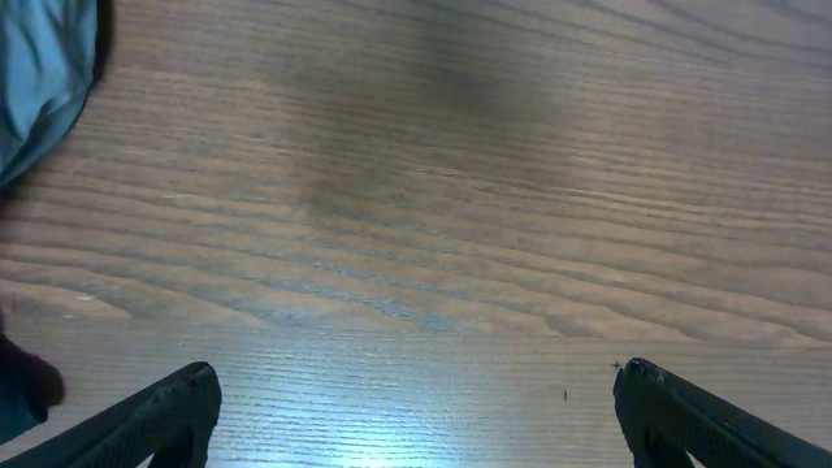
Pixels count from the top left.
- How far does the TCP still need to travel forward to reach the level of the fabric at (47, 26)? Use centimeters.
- 15.3 centimeters
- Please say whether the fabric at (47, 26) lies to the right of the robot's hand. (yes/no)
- no
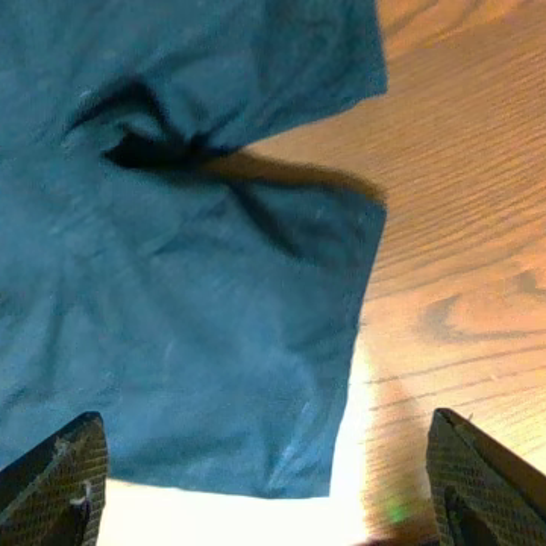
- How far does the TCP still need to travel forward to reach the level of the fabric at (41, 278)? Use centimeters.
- 26.9 centimeters
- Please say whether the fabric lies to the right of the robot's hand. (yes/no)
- no
